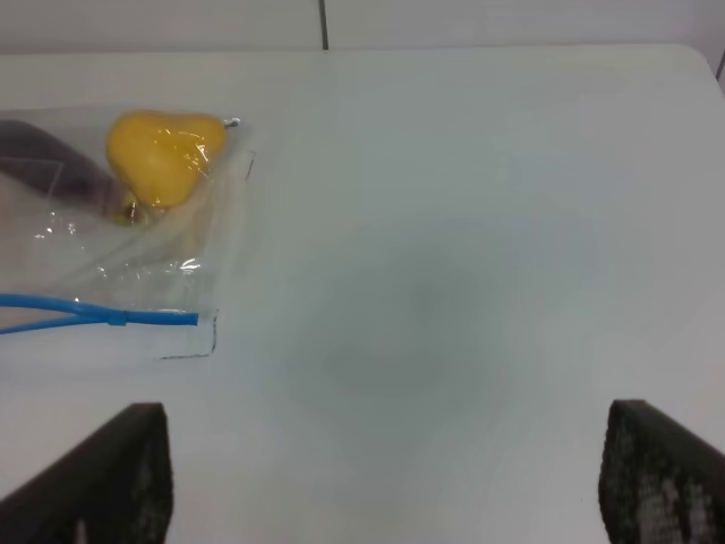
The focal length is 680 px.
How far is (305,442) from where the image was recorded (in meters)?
0.409

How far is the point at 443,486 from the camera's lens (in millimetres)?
386

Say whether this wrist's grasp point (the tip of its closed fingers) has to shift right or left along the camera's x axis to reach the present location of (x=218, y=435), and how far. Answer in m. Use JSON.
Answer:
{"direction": "left", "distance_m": 0.091}

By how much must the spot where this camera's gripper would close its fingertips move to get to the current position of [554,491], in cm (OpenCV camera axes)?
(10.3, 8.8, 26.1)

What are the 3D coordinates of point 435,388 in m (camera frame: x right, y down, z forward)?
(0.047, 0.070, 0.429)

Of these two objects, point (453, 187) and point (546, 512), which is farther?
point (453, 187)

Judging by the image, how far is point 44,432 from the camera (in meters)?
0.427

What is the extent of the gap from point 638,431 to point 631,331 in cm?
36.9

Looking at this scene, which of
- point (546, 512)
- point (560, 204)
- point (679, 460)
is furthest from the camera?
point (560, 204)

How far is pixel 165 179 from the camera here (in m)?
0.545

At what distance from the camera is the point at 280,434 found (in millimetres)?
414

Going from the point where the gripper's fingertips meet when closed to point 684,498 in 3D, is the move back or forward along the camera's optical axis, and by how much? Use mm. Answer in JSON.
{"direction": "back", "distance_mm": 28}

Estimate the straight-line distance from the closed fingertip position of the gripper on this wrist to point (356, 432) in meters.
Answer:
0.299

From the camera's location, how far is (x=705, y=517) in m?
0.087

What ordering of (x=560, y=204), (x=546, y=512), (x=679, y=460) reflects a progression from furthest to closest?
(x=560, y=204)
(x=546, y=512)
(x=679, y=460)

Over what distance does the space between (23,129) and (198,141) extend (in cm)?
16.2

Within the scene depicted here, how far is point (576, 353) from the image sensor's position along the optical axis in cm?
44.0

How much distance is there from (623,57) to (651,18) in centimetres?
4.7

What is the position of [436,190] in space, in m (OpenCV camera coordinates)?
(0.062, -0.069, 0.550)

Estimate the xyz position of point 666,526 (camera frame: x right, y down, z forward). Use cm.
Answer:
(4.3, 3.5, 9.7)

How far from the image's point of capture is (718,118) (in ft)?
1.932

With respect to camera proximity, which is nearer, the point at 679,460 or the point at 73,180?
the point at 679,460

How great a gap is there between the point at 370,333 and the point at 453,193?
0.153 meters

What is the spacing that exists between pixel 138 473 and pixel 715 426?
0.386 meters

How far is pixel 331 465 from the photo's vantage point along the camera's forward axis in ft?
1.308

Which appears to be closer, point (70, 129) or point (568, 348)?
point (568, 348)

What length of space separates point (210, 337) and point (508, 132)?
1.024 ft
